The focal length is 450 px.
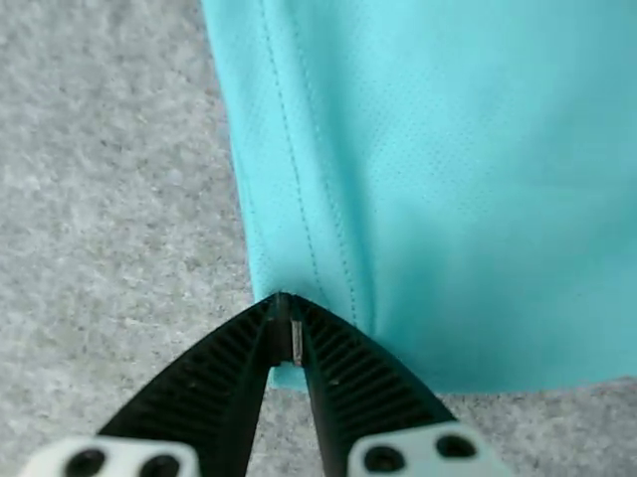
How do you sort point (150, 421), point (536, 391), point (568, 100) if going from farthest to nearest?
point (536, 391) > point (568, 100) > point (150, 421)

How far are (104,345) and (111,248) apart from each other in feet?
0.104

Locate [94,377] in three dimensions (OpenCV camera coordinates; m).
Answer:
(-0.066, 0.045, 0.141)

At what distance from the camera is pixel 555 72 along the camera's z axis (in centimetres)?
10.6

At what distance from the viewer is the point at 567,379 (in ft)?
0.414

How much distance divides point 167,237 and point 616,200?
0.381 feet

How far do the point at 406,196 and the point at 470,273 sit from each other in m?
0.027

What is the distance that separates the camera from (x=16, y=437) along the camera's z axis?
15.2 cm

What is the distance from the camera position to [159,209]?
0.407 ft

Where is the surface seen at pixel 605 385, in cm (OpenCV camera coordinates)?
(8.4, 4.3, 12.7)

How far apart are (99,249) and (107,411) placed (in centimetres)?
5.5

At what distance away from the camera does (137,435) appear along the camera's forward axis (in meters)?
0.078

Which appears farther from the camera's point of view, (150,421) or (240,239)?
(240,239)

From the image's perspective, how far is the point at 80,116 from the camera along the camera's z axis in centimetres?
11.9

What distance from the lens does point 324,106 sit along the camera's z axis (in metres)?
0.112

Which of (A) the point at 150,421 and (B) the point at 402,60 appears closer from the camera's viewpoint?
(A) the point at 150,421

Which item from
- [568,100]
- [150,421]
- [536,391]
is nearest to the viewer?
[150,421]

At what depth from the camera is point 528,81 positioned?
107mm

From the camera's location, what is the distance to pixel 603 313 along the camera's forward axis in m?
0.119

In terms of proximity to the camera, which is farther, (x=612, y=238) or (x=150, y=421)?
(x=612, y=238)

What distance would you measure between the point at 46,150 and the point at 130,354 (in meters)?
0.063

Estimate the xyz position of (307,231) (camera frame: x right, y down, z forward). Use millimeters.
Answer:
(0, -1, 120)

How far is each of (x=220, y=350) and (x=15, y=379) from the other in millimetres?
88
